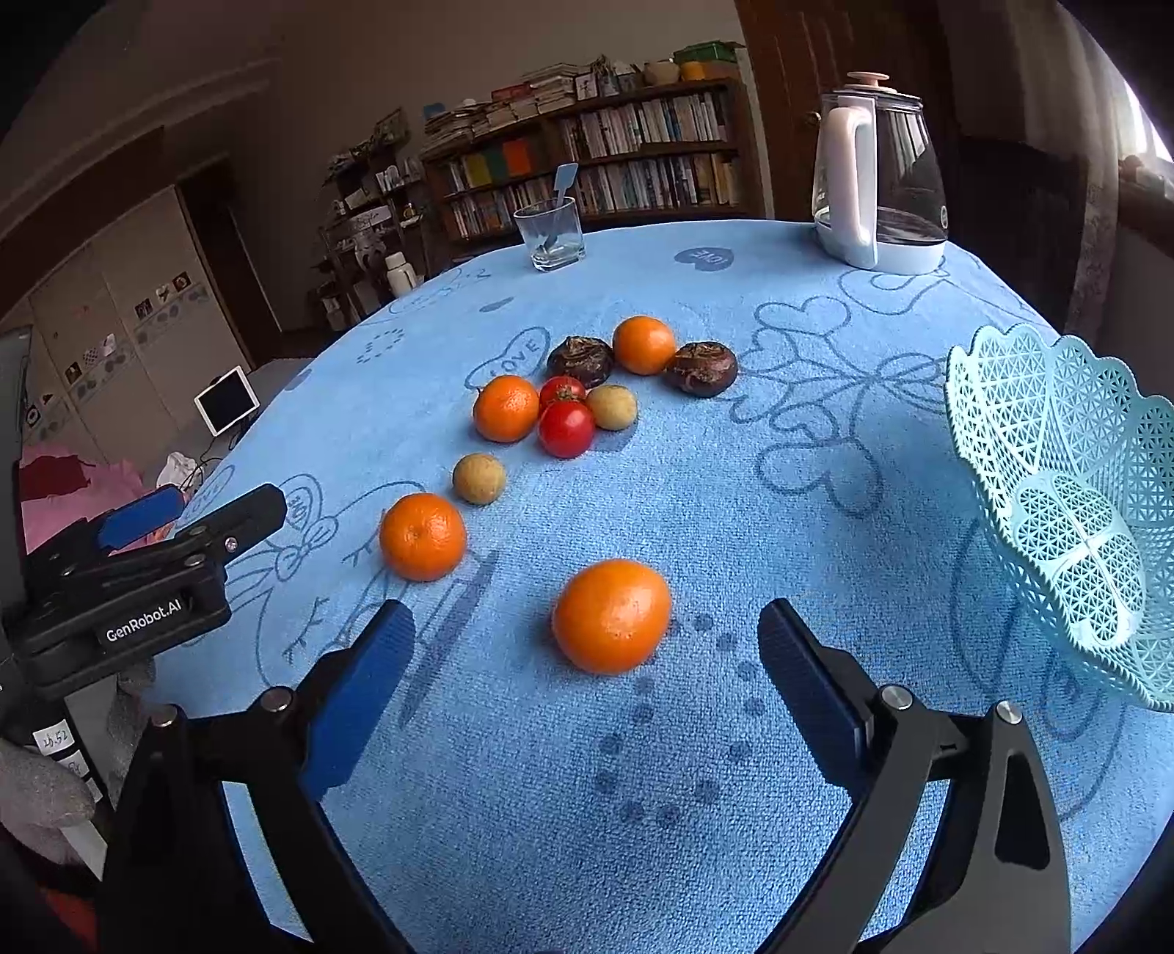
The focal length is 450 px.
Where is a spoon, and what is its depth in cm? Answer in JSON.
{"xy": [551, 235], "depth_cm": 45.4}
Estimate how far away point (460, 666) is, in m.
0.154
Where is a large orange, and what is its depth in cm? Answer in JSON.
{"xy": [611, 615], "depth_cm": 13.2}
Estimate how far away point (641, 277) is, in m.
0.383
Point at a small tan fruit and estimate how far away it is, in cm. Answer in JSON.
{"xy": [479, 479], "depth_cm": 21.1}
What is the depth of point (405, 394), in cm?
32.8
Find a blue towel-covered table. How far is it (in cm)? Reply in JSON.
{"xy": [661, 771], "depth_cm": 11.2}
